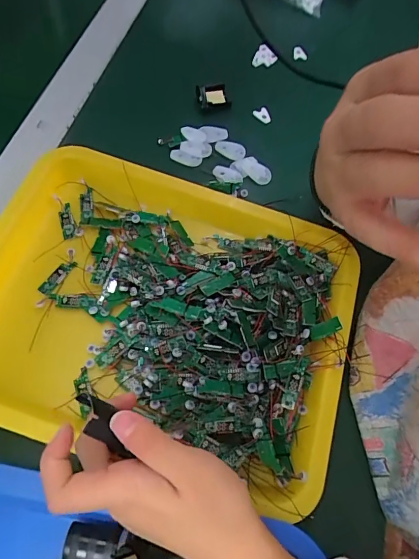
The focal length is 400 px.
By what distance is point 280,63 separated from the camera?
21.31 inches

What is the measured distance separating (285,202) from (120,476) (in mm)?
333

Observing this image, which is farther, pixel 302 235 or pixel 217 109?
pixel 217 109

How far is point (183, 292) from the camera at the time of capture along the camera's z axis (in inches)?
14.13

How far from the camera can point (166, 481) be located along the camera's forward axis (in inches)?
8.06

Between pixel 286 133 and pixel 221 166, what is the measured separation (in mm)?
195

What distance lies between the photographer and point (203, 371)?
1.083ft

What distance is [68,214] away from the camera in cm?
40.2

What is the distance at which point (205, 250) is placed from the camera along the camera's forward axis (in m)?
0.393

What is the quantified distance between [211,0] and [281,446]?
667 millimetres

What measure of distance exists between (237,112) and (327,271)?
24.9 centimetres

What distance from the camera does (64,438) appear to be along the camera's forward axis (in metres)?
0.218

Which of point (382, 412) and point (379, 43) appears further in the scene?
point (379, 43)

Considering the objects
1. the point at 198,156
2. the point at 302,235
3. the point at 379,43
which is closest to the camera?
the point at 302,235

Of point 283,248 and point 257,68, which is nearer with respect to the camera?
point 283,248

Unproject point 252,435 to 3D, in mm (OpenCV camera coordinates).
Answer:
(35, 124, 317)

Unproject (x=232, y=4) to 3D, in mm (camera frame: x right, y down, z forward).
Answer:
(40, -486, 705)

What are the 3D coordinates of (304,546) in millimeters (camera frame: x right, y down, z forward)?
(66, 186, 278)

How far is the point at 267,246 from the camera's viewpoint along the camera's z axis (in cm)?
40.1

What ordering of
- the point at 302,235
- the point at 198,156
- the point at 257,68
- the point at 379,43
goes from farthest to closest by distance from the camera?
1. the point at 379,43
2. the point at 257,68
3. the point at 198,156
4. the point at 302,235

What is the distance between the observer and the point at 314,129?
62.1cm

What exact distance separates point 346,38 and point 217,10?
0.771ft

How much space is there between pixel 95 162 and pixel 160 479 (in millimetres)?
306
